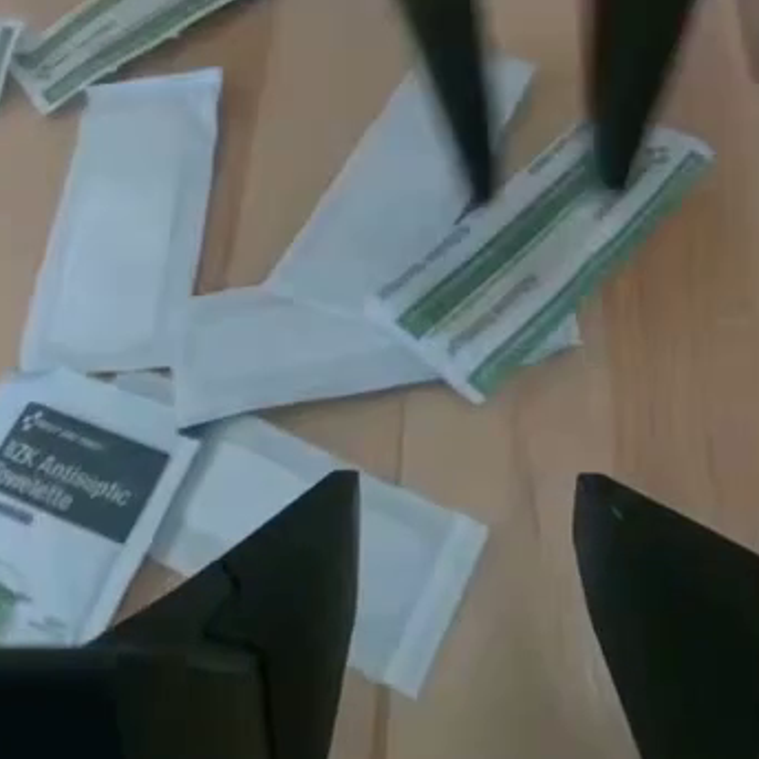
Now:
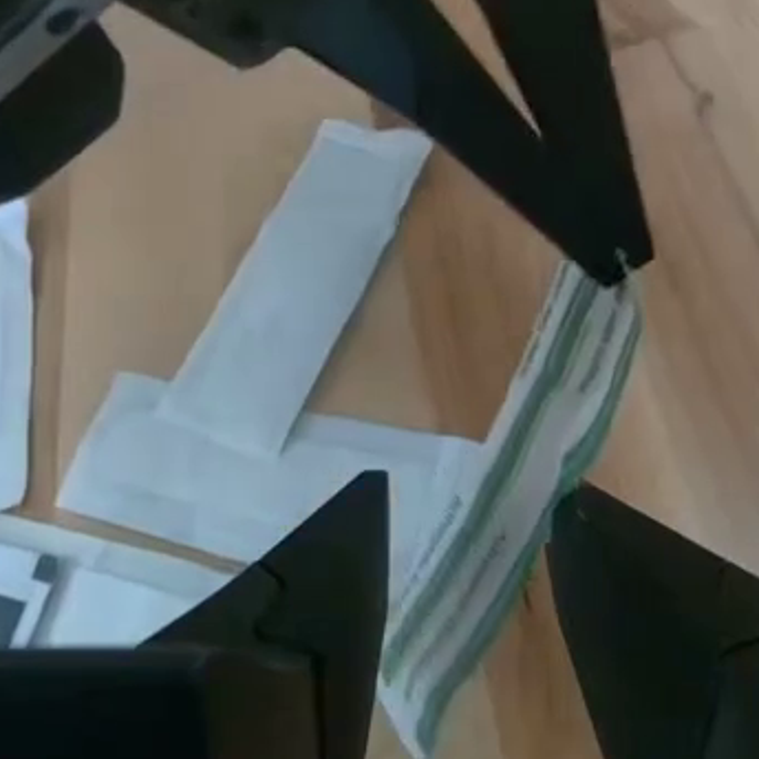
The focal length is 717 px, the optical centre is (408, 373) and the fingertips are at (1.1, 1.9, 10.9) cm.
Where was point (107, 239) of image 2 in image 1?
[298, 130]
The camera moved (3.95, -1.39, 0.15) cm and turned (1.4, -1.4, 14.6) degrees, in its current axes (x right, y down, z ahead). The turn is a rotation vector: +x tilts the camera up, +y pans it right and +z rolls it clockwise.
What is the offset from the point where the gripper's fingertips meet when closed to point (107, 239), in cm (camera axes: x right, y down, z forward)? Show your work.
In image 1: (298, 130)
Lens distortion: small
Without the rotation = (298, 130) rotated by (-1.4, 1.4, -14.6) degrees = (262, 183)
Parallax in x = 262 - 107 = 155 px
Pixels from centre = 262 - 408 = -146 px
Depth = (focal length * move right - pixels from centre * move ahead) / parallax = (717 * 3.95 - (-146) * 0.15) / 155 = (2832.15 - (-21.9)) / 155 = 2854.05 / 155 = 18.4 cm
Right of the camera = (x - centre x) * depth / focal length = (107 - 408) * 18.4 / 717 = -7.7 cm
Down from the camera = (y - centre y) * depth / focal length = (239 - 373) * 18.4 / 717 = -3.4 cm
Offset = (right, down, depth) - fingertips = (-7.7, -3.4, 18.4) - (1.1, 1.9, 10.9) = (-8.8, -5.3, 7.5) cm
If I closed now, would that point be between the fingertips? no
